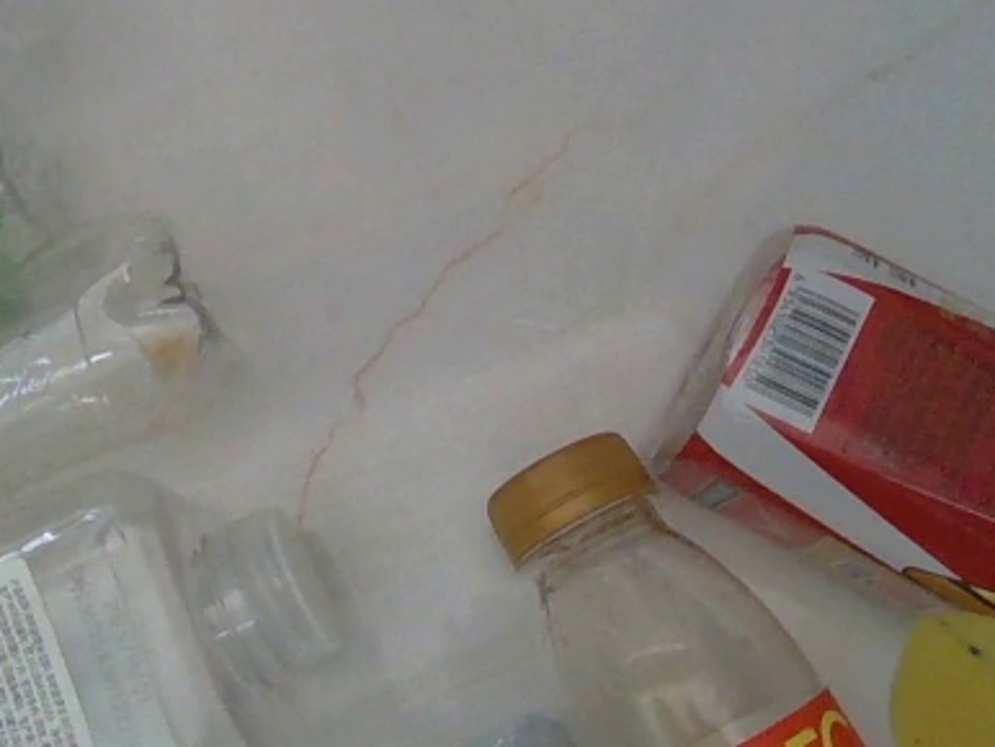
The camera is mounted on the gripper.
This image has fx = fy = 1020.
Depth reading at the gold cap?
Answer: 9.5 in.
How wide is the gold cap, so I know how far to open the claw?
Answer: 0.7 in.
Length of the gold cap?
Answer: 1.5 in.
